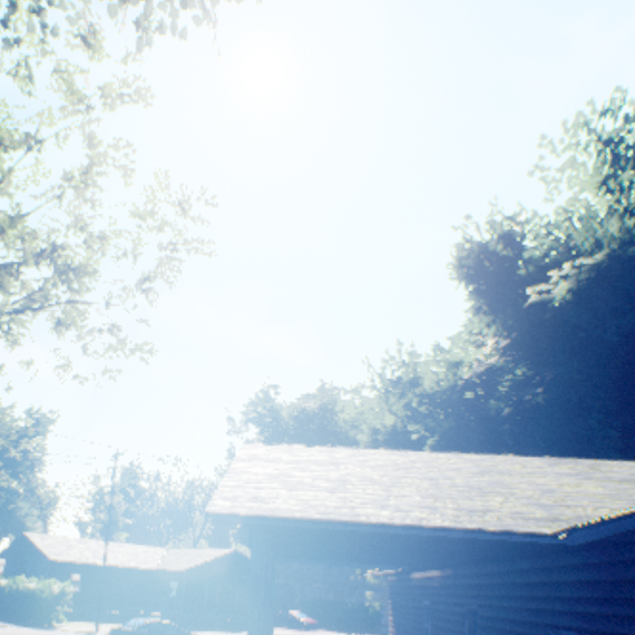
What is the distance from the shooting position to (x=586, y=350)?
2481 cm

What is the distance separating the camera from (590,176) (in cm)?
2584

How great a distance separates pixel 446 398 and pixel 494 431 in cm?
242

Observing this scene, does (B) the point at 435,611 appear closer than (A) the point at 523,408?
Yes

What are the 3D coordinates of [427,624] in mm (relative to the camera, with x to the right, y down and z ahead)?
(3575, 10089, 19504)

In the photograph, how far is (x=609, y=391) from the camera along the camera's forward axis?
24250 mm

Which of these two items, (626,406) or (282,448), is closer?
(282,448)

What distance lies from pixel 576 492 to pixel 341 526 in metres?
4.57

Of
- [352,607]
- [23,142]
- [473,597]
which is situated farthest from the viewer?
[352,607]

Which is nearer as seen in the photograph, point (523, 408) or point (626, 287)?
point (626, 287)

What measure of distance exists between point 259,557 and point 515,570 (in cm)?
667

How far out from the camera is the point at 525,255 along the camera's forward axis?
90.8 ft

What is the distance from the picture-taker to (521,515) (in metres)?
8.58

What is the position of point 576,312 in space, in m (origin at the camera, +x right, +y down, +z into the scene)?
(8.54, 0.17, 23.26)

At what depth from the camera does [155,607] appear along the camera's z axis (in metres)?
49.9

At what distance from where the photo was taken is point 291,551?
1478 cm

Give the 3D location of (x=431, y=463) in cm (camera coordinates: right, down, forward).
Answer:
(217, 296, 1231)

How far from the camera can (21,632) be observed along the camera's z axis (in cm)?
2971

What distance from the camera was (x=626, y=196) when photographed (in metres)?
25.7

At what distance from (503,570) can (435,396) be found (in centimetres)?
1401

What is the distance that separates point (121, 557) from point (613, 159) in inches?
1777

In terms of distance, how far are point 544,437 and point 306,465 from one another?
580 inches

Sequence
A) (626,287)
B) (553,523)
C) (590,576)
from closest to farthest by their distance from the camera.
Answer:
(553,523) → (590,576) → (626,287)
